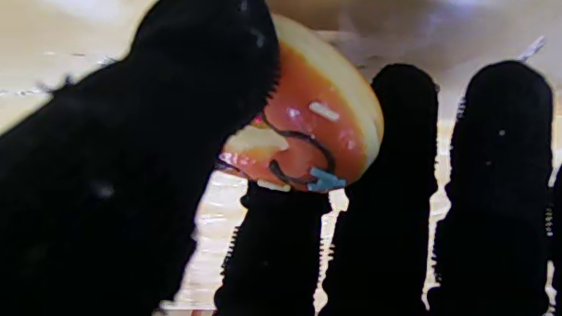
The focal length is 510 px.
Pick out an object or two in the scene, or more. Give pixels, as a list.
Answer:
- mini donut (310,121)

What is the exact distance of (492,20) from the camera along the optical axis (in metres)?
0.106

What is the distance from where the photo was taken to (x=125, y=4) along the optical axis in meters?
0.111

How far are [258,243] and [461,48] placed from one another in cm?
6.8

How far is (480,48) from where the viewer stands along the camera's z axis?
115 mm

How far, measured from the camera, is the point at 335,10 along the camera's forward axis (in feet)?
0.354

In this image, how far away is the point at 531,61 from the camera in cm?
11.8

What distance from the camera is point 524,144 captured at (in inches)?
3.68

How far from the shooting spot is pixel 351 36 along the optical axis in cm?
11.5

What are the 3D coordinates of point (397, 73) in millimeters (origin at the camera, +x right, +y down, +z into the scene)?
(26, -19, 111)

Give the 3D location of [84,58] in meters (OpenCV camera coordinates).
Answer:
(-0.048, -0.025, 0.131)

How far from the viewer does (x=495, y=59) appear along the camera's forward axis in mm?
118
